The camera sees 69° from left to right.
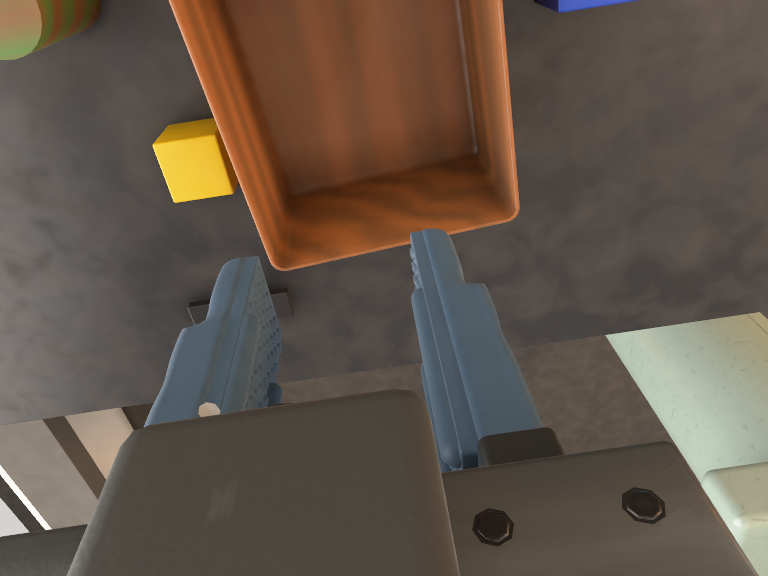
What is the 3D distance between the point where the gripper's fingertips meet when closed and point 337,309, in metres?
0.426

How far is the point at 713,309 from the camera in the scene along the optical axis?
24.30 inches

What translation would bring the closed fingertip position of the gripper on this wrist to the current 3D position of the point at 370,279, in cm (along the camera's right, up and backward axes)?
(-0.2, 0.8, -40.6)

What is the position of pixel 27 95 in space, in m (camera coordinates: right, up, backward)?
(-0.286, 0.154, -0.445)

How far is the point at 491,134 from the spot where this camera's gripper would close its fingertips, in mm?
296

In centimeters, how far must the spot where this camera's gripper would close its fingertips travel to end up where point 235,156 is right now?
23.0

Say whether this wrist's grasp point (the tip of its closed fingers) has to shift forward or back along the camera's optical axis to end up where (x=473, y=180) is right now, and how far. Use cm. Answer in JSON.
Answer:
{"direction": "forward", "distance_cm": 29.3}

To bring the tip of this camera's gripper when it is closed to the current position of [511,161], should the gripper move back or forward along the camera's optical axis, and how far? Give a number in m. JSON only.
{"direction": "forward", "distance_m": 0.209}

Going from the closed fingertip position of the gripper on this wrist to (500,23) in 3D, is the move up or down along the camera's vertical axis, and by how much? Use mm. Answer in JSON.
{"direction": "up", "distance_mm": 151}

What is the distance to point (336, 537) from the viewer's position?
0.043 metres

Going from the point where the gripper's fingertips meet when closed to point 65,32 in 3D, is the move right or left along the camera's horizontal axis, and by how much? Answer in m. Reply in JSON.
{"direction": "left", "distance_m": 0.201}

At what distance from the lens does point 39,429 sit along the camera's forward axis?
1.232m

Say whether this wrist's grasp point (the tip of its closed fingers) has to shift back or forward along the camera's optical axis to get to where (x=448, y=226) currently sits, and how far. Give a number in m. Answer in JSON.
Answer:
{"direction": "forward", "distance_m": 0.240}

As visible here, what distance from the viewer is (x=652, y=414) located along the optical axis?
1.851 metres

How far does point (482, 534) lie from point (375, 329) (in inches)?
21.09

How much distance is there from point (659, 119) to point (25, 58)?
0.526 metres

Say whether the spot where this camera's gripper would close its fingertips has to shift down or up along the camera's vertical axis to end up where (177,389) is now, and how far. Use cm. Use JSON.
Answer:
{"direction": "down", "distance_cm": 2.1}

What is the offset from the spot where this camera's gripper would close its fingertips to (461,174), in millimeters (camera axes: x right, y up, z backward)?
(77, 94, -308)

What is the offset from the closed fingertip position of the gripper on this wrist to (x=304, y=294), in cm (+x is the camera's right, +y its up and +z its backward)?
(-7.0, -0.7, -41.0)

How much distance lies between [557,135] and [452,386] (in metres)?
0.446
